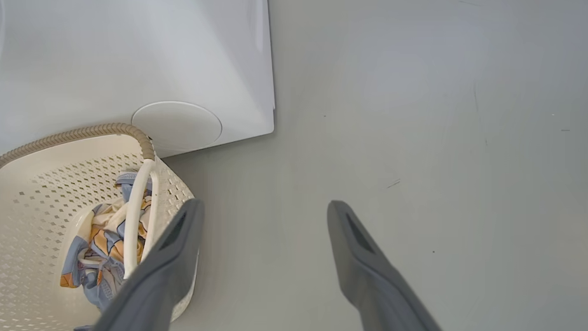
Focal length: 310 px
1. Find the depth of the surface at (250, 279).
359 mm
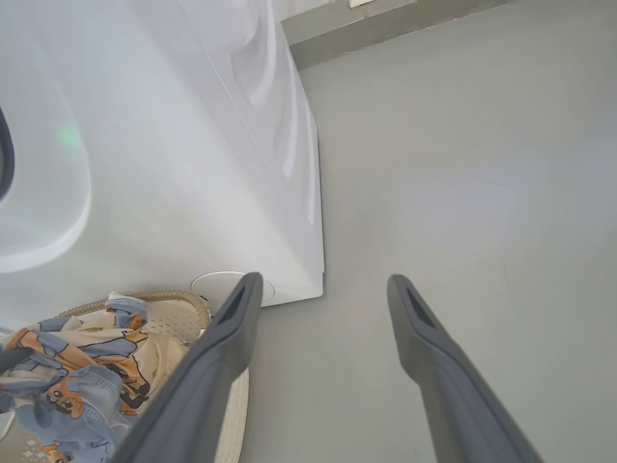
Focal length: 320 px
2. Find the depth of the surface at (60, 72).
195 mm
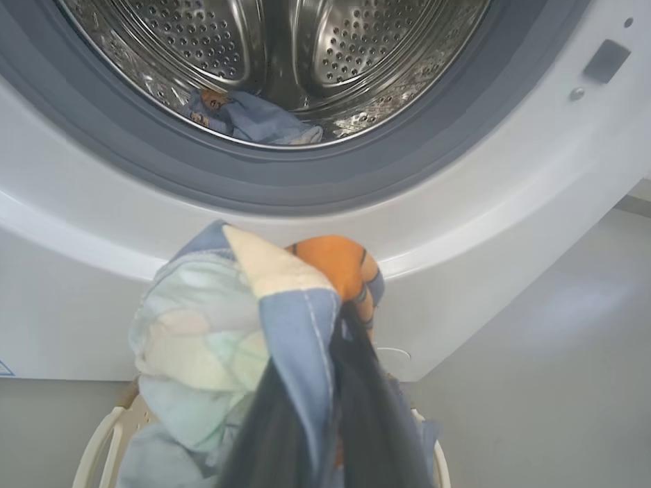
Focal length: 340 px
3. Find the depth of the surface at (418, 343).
431 mm
